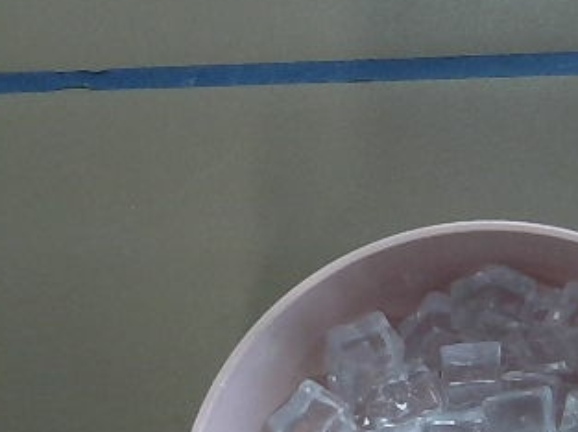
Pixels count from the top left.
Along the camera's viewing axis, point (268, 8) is 15.9 in out.
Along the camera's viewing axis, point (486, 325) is 12.1 in out.
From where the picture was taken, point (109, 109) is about 16.3 in away.
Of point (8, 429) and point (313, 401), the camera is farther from point (8, 429).
